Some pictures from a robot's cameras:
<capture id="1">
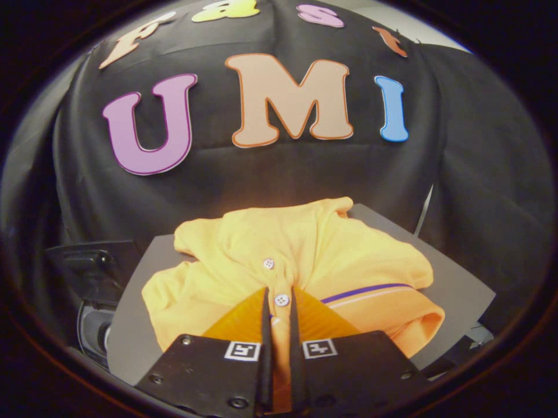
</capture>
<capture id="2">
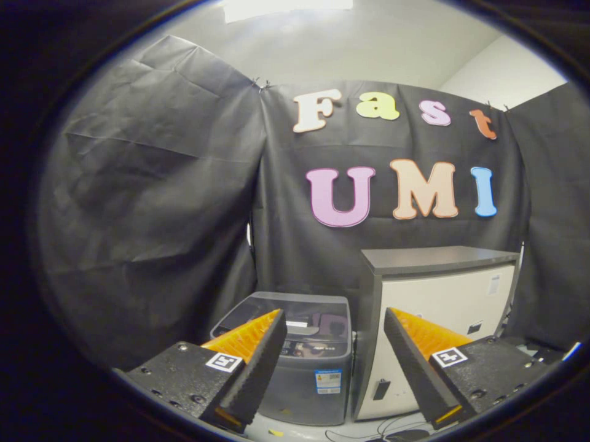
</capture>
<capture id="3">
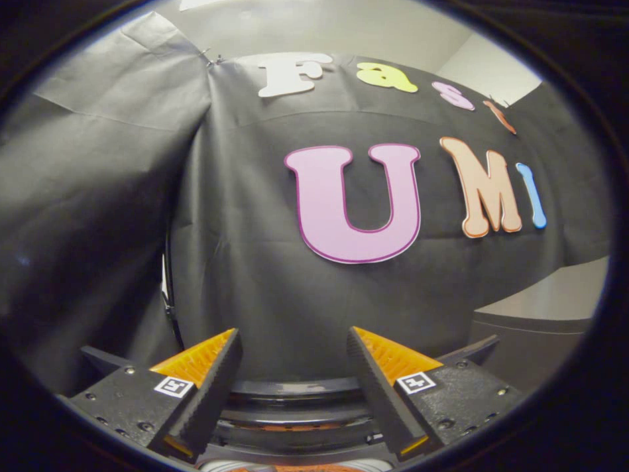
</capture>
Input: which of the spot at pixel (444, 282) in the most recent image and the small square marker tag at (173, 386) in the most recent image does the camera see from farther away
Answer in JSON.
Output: {"estimate": "spot at pixel (444, 282) in the most recent image"}
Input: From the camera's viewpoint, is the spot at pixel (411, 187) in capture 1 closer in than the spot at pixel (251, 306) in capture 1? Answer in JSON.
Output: {"estimate": false}
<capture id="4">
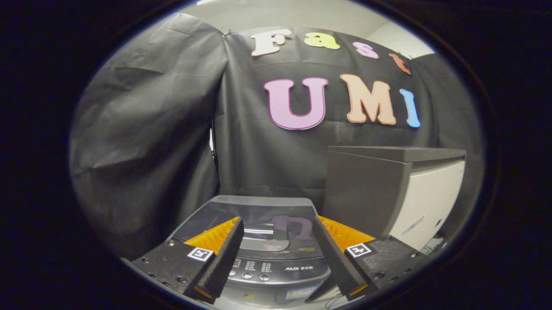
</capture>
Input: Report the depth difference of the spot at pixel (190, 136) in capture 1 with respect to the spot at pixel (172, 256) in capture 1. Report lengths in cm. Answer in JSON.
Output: {"estimate_cm": 18.1}
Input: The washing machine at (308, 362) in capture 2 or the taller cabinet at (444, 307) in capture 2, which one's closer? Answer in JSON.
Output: {"estimate": "taller cabinet"}
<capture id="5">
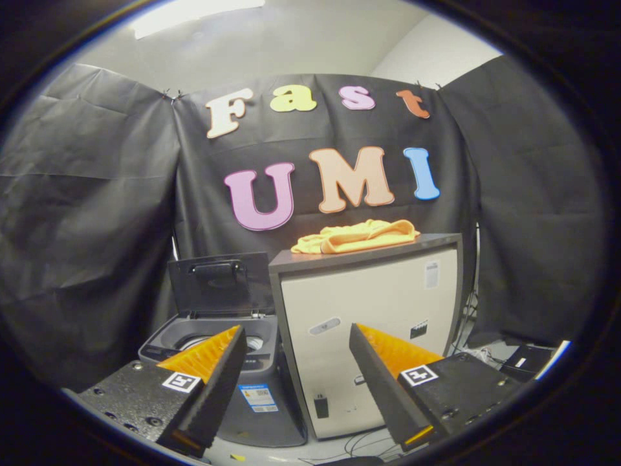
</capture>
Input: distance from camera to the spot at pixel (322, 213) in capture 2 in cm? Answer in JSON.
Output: {"estimate_cm": 88.2}
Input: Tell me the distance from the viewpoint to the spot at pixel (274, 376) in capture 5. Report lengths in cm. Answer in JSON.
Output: {"estimate_cm": 32.1}
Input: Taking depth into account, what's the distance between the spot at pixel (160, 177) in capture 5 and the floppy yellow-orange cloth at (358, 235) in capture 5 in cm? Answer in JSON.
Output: {"estimate_cm": 79.2}
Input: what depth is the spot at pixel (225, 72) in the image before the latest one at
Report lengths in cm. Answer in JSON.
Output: {"estimate_cm": 55.2}
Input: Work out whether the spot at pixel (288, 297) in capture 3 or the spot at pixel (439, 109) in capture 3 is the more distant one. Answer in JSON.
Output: {"estimate": "spot at pixel (439, 109) in capture 3"}
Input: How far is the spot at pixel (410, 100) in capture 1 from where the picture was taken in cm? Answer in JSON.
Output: {"estimate_cm": 42.4}
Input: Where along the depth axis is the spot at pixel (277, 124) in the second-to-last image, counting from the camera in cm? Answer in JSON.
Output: {"estimate_cm": 64.6}
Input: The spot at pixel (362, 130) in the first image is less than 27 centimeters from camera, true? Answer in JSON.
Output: {"estimate": false}
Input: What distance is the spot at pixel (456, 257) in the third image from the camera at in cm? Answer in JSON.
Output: {"estimate_cm": 42.1}
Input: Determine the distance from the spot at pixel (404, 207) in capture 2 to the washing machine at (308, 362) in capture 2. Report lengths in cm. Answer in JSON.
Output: {"estimate_cm": 73.3}
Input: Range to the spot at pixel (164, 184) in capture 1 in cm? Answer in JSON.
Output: {"estimate_cm": 45.0}
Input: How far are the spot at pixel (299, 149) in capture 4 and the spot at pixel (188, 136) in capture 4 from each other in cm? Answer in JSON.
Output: {"estimate_cm": 49.1}
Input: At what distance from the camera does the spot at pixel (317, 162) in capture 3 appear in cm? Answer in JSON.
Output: {"estimate_cm": 45.3}
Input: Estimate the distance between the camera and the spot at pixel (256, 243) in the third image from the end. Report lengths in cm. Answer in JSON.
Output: {"estimate_cm": 43.0}
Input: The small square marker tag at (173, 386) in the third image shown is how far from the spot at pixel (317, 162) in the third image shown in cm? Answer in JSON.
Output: {"estimate_cm": 47.9}
